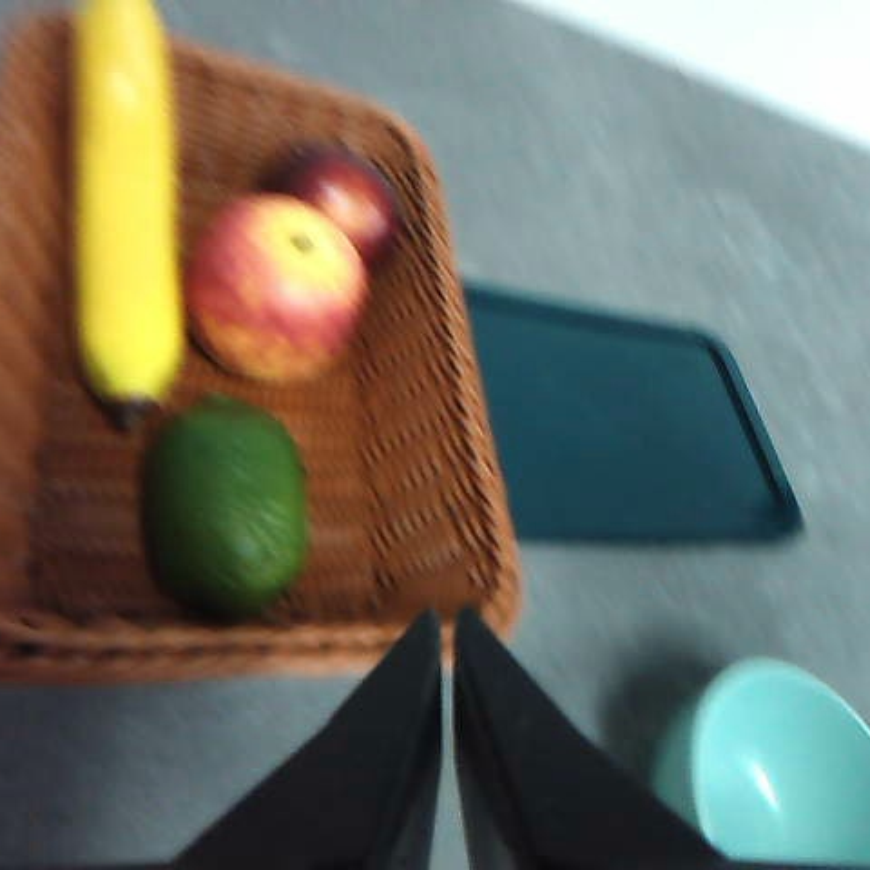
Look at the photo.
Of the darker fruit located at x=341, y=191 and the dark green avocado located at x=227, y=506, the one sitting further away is the darker fruit.
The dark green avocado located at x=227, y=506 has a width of 56 mm.
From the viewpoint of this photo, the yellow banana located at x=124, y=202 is 321 mm away.
